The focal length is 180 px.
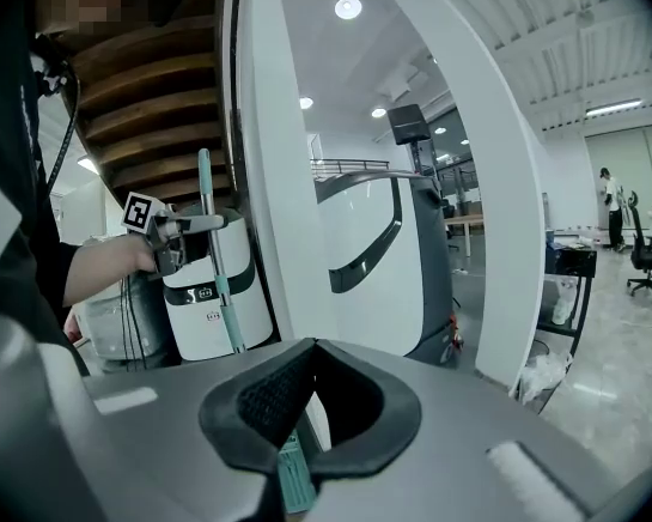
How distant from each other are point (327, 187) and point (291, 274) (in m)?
0.515

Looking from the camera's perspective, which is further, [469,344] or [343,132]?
[343,132]

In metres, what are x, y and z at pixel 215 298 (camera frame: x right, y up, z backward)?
(-0.574, -0.205, -0.851)

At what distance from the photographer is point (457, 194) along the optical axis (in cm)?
498.1

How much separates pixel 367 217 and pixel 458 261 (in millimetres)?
2867

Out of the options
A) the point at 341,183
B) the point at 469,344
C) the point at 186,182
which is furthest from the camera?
the point at 186,182

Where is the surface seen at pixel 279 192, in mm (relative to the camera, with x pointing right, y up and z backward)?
(-85, 125, -309)

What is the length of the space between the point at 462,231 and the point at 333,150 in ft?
15.422

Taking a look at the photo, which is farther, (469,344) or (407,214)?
(469,344)

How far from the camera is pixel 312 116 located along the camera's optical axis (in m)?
4.843

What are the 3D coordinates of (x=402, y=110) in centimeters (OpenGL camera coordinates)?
(63.3, 119.5, -112.6)

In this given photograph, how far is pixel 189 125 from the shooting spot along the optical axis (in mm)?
1001

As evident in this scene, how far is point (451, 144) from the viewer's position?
4615mm

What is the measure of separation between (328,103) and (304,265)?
649.6cm

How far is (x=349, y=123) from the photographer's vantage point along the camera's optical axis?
213.38 inches

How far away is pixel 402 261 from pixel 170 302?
1.161m

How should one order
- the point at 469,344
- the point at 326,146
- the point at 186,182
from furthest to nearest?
the point at 326,146 > the point at 186,182 > the point at 469,344

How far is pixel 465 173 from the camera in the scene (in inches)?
180.24

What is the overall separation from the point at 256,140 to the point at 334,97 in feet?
20.369

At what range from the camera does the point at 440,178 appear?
547.7 centimetres

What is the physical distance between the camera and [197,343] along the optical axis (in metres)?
0.810

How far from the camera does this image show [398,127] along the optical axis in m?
1.131
